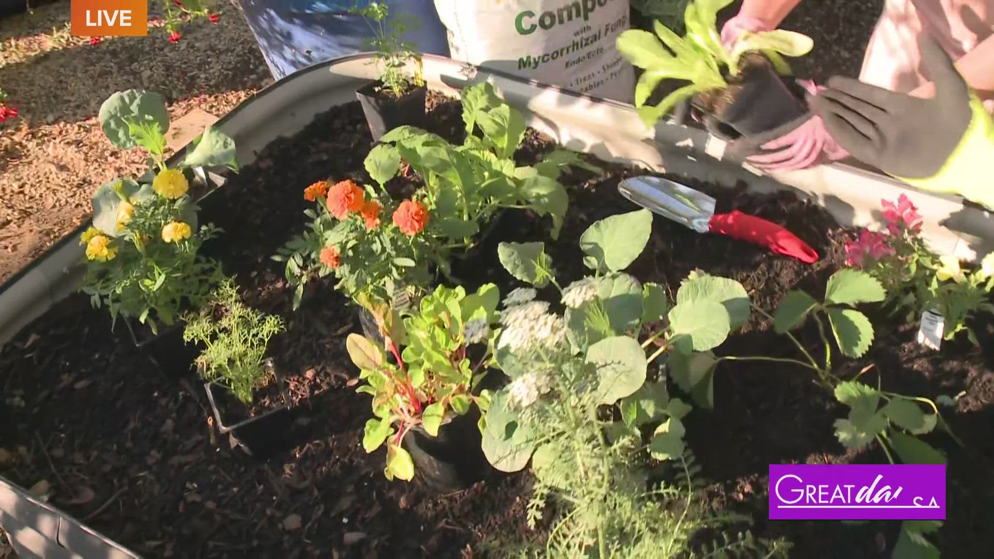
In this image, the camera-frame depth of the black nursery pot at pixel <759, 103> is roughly 1.41 m.
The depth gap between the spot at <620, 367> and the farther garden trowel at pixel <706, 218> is 0.32 m.
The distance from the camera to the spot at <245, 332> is 1.30 m.
